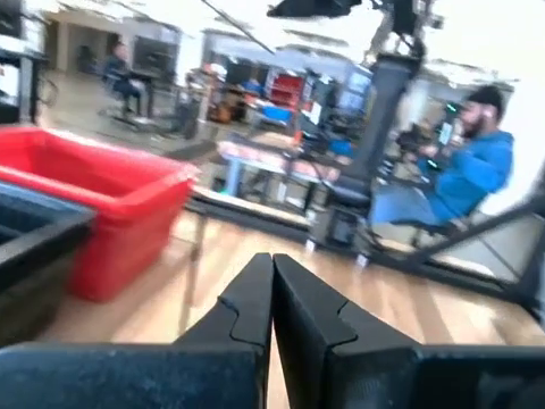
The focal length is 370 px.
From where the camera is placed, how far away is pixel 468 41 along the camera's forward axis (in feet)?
11.59

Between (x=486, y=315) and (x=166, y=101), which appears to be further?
(x=166, y=101)

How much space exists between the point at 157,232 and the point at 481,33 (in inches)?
162.41

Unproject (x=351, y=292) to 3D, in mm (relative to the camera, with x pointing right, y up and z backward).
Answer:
(134, -151, -643)

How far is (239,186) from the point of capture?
6.913ft

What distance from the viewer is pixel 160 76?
15.554 ft

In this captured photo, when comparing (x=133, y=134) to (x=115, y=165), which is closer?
(x=115, y=165)

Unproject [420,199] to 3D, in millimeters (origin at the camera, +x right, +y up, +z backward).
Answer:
(872, 30, -2248)

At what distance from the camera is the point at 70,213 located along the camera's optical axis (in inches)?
6.88

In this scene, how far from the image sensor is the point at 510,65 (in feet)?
11.56

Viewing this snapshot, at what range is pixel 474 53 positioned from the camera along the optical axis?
3.56 m

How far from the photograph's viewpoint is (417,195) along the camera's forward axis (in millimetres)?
2249

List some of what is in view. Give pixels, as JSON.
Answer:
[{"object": "red basket", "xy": [49, 181]}]

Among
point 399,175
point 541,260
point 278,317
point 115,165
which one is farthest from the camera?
point 399,175

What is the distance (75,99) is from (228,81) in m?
2.13

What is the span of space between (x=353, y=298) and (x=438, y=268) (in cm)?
28.6

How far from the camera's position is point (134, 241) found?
0.682ft

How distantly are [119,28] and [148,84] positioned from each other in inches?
31.77
